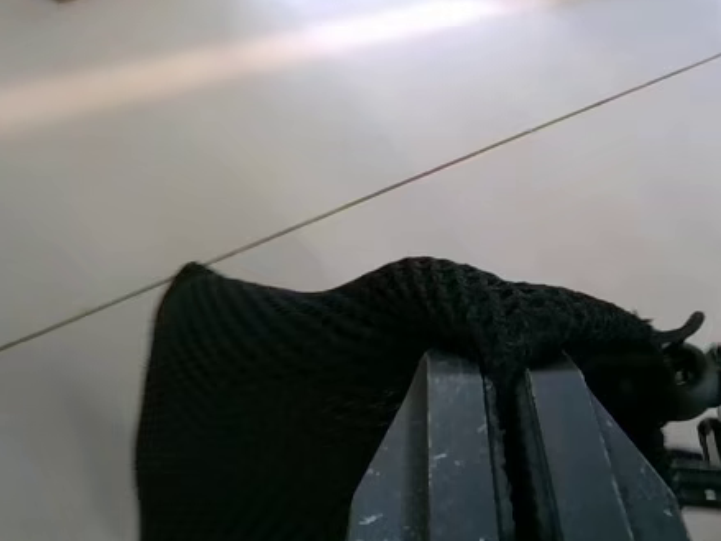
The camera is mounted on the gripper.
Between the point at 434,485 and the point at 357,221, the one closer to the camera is the point at 434,485.
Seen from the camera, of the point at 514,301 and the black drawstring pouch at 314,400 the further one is the black drawstring pouch at 314,400.
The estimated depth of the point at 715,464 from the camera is 0.188 m.
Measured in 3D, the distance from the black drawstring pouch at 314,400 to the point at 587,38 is 0.430 m.
